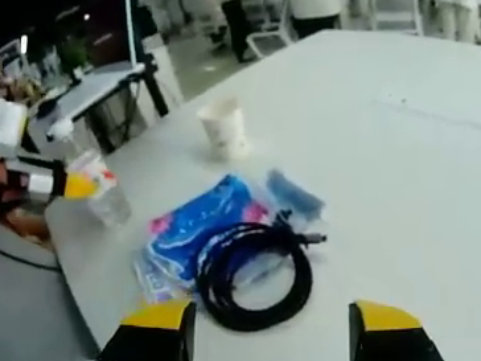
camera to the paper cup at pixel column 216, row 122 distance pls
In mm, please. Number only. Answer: 386
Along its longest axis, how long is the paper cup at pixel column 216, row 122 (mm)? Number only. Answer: 97
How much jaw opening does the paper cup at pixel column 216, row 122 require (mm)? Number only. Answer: 57
